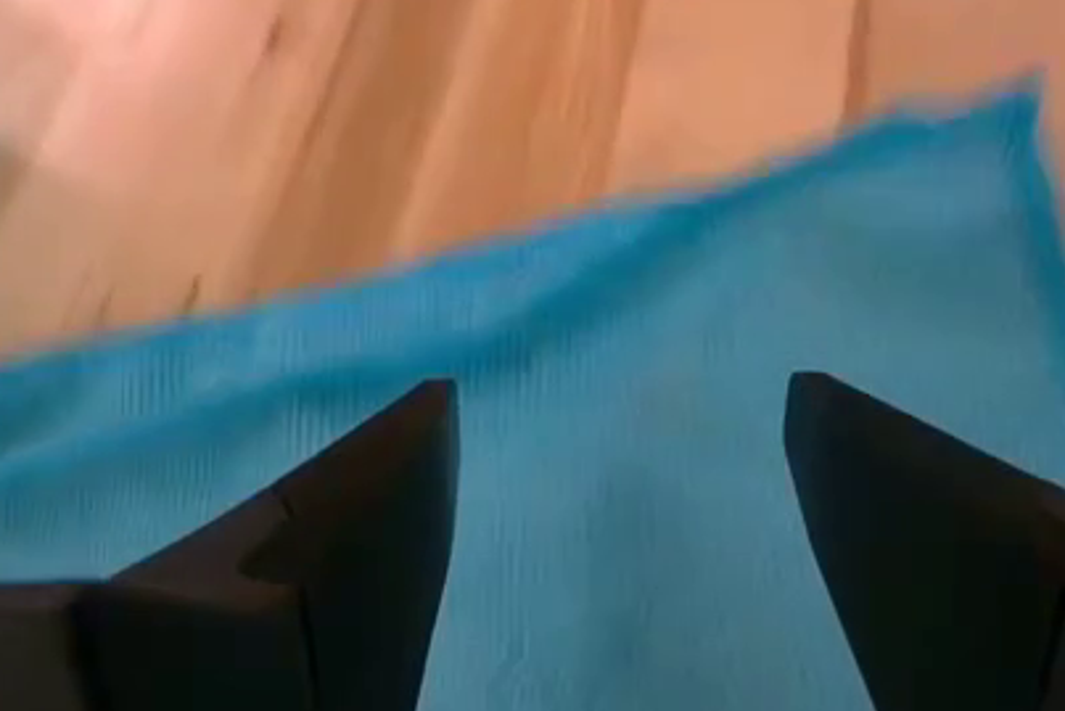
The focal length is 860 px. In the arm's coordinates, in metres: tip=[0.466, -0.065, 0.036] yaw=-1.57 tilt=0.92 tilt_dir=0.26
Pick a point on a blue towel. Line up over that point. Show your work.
Blue towel: at (622, 331)
Where the gripper would land: (674, 491)
Gap right in the image: about -0.007 m
Gap up in the image: about 0.029 m
Image right, in the arm's axes = (cos(yaw), sin(yaw)) = (cos(-1.57), sin(-1.57)) = (0.001, -1.000)
Image up, in the arm's axes = (-sin(yaw), cos(yaw)) = (1.000, 0.001)
Move = gap right * image right + gap up * image up = -0.007 * (0.001, -1.000) + 0.029 * (1.000, 0.001) = (0.029, 0.007) m
Goal = tip + move = (0.466, -0.065) + (0.029, 0.007) = (0.495, -0.058) m
Length of the move = sqrt(0.029^2 + 0.007^2) = 0.030 m
Already lined up (within 0.02 m)? 0.030 >= 0.02, so no
